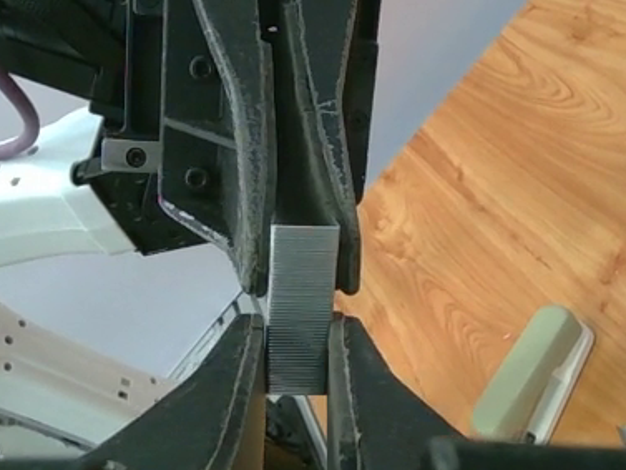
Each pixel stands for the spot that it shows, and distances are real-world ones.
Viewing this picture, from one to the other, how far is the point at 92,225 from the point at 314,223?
0.226m

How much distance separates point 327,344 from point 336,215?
0.025 metres

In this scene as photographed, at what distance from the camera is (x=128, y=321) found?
0.878 m

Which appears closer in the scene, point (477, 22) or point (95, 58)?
point (95, 58)

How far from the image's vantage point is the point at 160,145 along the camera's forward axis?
0.638 feet

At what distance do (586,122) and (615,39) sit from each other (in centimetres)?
8.5

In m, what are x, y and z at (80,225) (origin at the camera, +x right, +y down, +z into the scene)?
(-0.111, -0.005, 0.337)

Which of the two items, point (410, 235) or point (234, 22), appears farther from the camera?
point (410, 235)

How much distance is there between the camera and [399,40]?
2.598 ft

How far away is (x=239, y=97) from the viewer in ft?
0.491

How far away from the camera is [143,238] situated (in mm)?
338

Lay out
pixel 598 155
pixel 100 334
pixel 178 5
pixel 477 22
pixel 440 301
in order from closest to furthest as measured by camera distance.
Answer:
pixel 178 5 → pixel 598 155 → pixel 440 301 → pixel 477 22 → pixel 100 334

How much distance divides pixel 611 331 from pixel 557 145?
0.190m

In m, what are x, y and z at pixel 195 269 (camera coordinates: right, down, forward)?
(-0.145, 0.043, 0.873)

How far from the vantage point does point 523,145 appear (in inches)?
25.57

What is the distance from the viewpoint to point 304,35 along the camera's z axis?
0.161 m

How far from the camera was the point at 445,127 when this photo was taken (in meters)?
0.754

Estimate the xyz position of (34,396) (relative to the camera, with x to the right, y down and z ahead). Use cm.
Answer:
(-18.9, 10.9, 47.3)

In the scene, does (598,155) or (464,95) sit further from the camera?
(464,95)

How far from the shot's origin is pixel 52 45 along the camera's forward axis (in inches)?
10.40

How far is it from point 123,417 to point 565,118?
442 mm

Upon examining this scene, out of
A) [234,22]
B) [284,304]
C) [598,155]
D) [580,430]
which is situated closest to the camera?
[284,304]

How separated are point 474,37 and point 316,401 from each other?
442 millimetres
